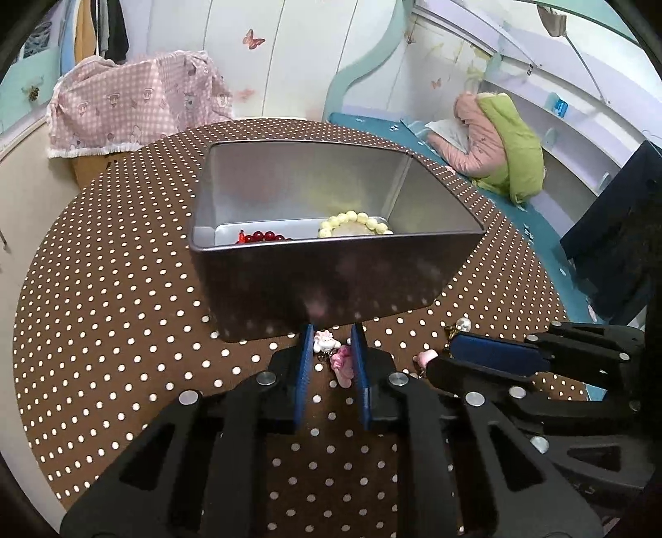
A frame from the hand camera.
Camera distance of the polka-dot table at pixel (123, 289)? Answer: About 12.5 centimetres.
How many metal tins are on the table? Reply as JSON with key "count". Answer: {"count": 1}
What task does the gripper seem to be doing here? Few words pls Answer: sorting small jewelry into a tin
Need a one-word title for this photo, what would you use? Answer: Jewelry
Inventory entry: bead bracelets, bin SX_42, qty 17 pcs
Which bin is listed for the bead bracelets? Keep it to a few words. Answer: bin SX_42
Looking at this photo, what's the depth of the point at (370, 212)? Answer: About 21.1 centimetres.
